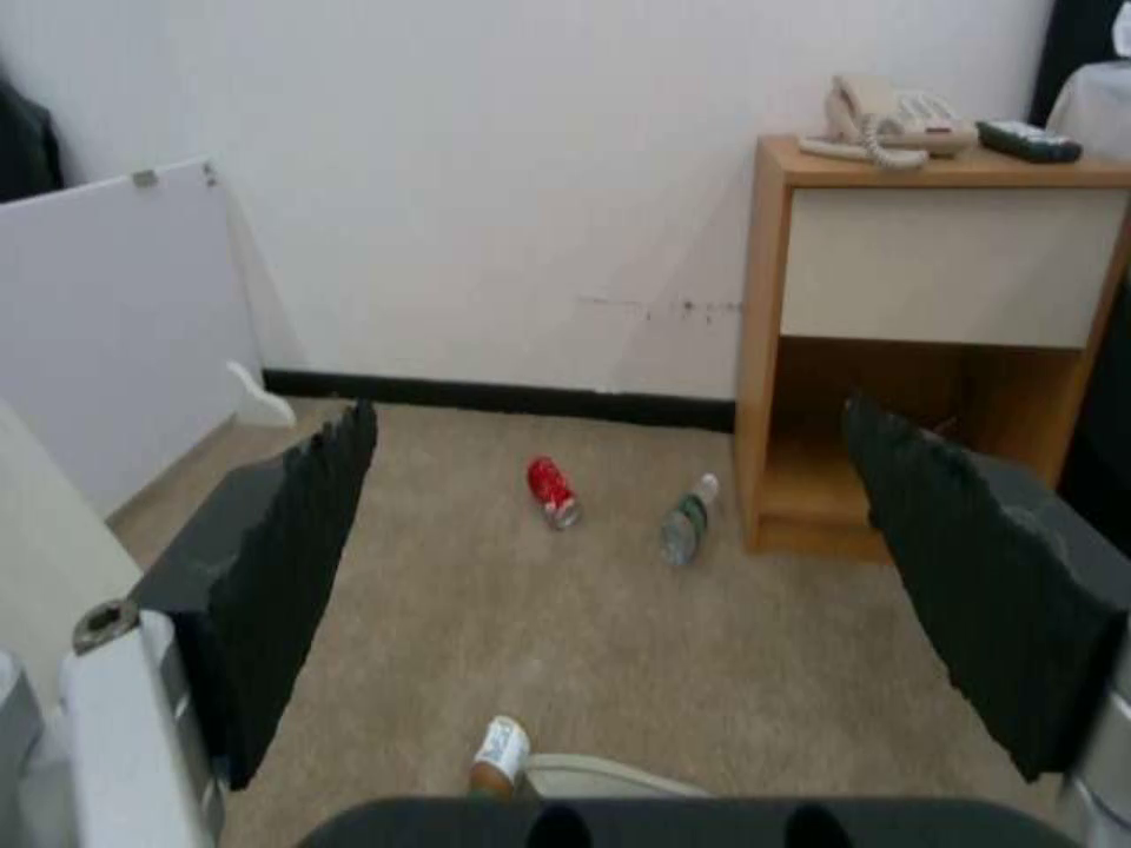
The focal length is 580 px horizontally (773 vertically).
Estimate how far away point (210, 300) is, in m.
1.183
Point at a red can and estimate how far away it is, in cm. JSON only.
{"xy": [550, 490], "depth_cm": 99.6}
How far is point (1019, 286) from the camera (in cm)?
71.8
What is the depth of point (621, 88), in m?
1.024
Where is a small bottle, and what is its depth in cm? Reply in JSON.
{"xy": [687, 525], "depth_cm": 91.0}
